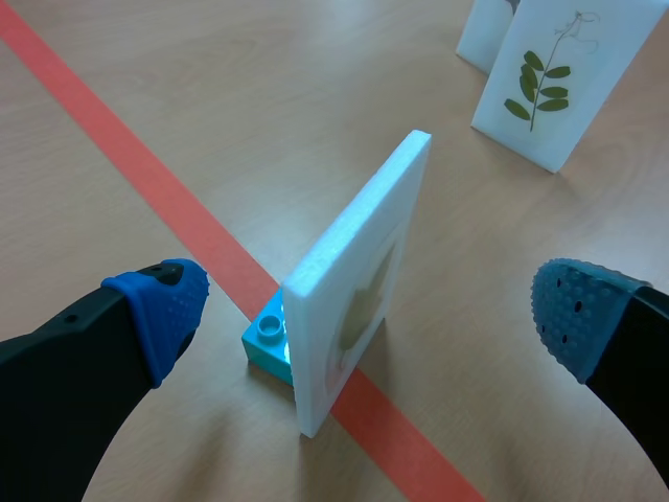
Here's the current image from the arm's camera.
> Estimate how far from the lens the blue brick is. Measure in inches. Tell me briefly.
Somewhere near 5.5 inches.
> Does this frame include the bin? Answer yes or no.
no
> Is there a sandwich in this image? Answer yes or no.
no
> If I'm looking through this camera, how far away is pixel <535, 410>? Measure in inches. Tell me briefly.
About 6.2 inches from the camera.
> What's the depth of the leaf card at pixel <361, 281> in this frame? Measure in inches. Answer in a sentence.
I'd estimate 4.2 inches.
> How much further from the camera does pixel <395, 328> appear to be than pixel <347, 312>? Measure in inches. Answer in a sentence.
The gap is 2.5 inches.
